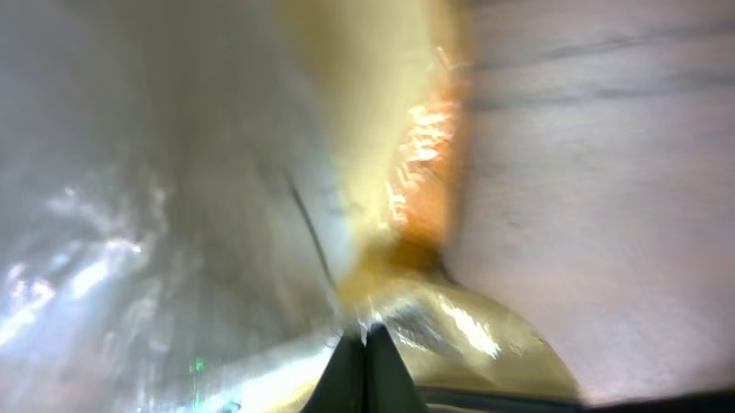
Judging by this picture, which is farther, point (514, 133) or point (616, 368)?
point (616, 368)

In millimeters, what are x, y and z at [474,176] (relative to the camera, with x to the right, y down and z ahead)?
(21, -6, 77)

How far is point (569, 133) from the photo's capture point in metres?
0.07

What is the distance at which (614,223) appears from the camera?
9.4cm

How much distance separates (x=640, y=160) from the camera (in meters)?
0.08

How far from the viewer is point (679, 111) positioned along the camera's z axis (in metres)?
0.07

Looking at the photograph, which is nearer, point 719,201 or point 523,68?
point 523,68

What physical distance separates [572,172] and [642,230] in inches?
1.47

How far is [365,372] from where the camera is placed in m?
0.07

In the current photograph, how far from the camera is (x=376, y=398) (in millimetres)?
63

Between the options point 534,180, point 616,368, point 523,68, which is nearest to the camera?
point 523,68

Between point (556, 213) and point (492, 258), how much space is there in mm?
21

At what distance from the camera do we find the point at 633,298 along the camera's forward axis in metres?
0.13

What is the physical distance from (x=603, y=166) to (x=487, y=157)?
0.03 m

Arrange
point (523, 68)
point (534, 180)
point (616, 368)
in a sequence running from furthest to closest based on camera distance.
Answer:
point (616, 368) → point (534, 180) → point (523, 68)

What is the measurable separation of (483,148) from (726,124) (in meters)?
0.04

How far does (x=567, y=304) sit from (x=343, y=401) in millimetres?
102

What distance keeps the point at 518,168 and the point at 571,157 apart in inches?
0.40

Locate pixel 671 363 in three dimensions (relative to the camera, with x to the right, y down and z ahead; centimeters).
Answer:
(16.4, 8.5, 20.3)

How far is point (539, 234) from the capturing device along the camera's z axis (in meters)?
0.10

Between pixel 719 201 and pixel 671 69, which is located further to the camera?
pixel 719 201

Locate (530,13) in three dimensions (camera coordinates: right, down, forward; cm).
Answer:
(2.2, -2.6, 5.2)

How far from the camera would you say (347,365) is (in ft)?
0.24
